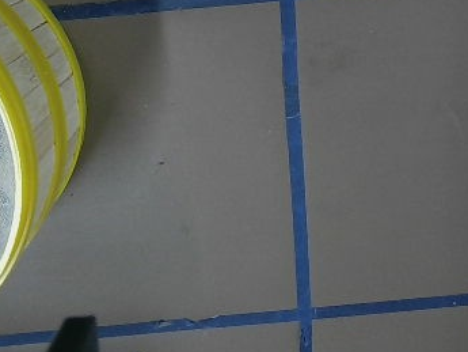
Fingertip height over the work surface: 270 mm
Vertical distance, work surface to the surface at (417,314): 0 mm
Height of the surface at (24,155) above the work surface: 121 mm
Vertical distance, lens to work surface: 408 mm
